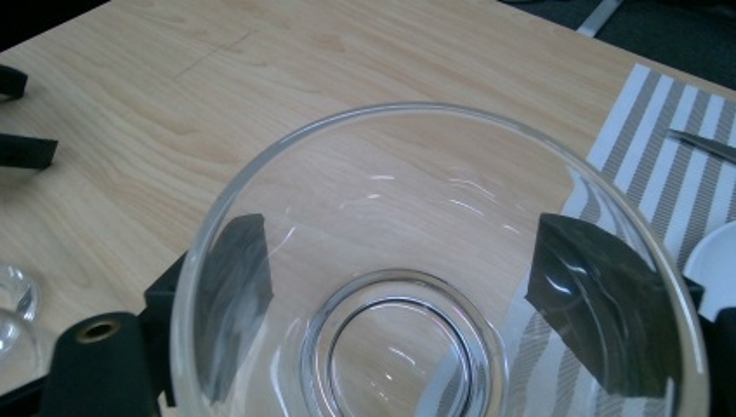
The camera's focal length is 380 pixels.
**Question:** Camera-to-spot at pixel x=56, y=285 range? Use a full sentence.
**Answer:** The spot at pixel x=56, y=285 sits 9.4 inches from the camera.

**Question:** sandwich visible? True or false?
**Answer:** false

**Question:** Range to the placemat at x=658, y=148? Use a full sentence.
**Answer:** The placemat at x=658, y=148 sits 12.5 inches from the camera.

